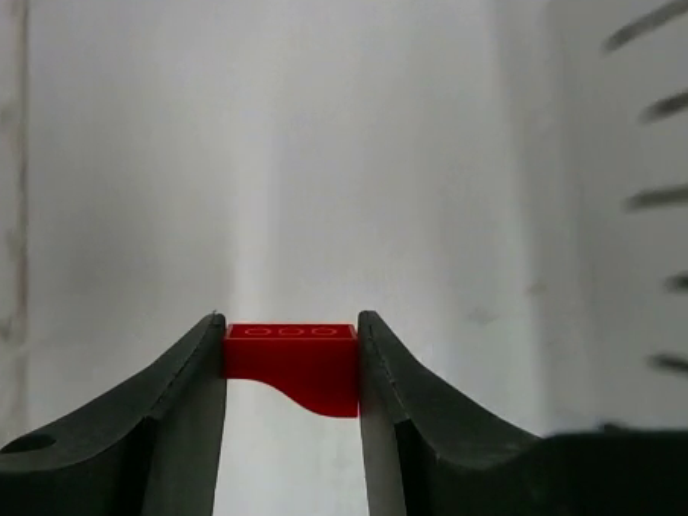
**camera to the point at x=404, y=311 distance pls
A rough figure will do. Use a full sentence.**
Along the camera's viewing axis, the point at x=404, y=311 is 25 cm out.

**Distance of the point at x=595, y=34 from the lens? A rough figure will do. Use a full sentence.**
The camera sees the point at x=595, y=34 at a depth of 24 cm.

**Determine whether the point at x=430, y=439 is positioned farther from the camera than the point at x=306, y=382.**
No.

**Say the depth of the point at x=81, y=401. A rough figure will do. Use a full sentence.**
The point at x=81, y=401 is at a depth of 22 cm.

**If you measured straight from the point at x=306, y=382 to the point at x=430, y=439 with a ruler, what would you get? A rough figure will do. Use a full sentence.**
The point at x=306, y=382 and the point at x=430, y=439 sit about 7 cm from each other.

**Tell me if the point at x=296, y=261 is nearer to the camera than 10 cm.**
No.

